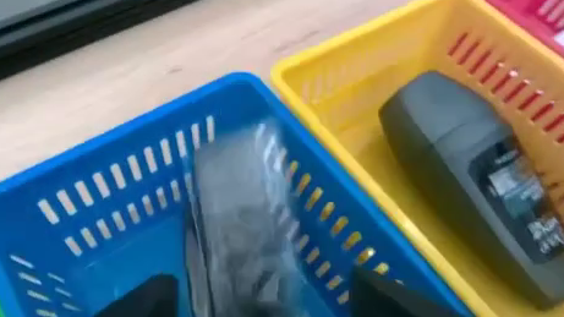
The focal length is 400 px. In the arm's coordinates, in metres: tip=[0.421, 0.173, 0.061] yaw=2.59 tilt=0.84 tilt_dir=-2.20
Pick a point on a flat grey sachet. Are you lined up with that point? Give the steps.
Flat grey sachet: at (240, 242)
Spot straight below the gripper: (249, 302)
Offset right in the image ≈ -0.004 m
Offset up in the image ≈ 0.020 m
Image right, in the arm's axes = (cos(yaw), sin(yaw)) = (cos(2.59), sin(2.59)) = (-0.852, 0.524)
Image up, in the arm's axes = (-sin(yaw), cos(yaw)) = (-0.524, -0.852)
Move = offset right × image right + offset up × image up = -0.004 × (-0.852, 0.524) + 0.020 × (-0.524, -0.852) = (-0.007, -0.019) m
Goal = tip + move = (0.421, 0.173) + (-0.007, -0.019) = (0.414, 0.154) m
Length of the move = √((-0.007)² + (-0.019)²) = 0.02025 m
Lined up (within 0.02 m)? 0.02025 ≥ 0.02, so no
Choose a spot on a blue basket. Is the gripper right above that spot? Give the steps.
Blue basket: at (75, 196)
Spot straight below the gripper: (249, 302)
Offset right in the image ≈ -0.064 m
Offset up in the image ≈ 0.038 m
Image right, in the arm's axes = (cos(yaw), sin(yaw)) = (cos(2.59), sin(2.59)) = (-0.852, 0.524)
Image up, in the arm's axes = (-sin(yaw), cos(yaw)) = (-0.524, -0.852)
Move = offset right × image right + offset up × image up = -0.064 × (-0.852, 0.524) + 0.038 × (-0.524, -0.852) = (0.035, -0.066) m
Goal = tip + move = (0.421, 0.173) + (0.035, -0.066) = (0.456, 0.107) m
Length of the move = √(0.035² + (-0.066)²) = 0.075 m
Lined up (within 0.02 m)? 0.075 ≥ 0.02, so no
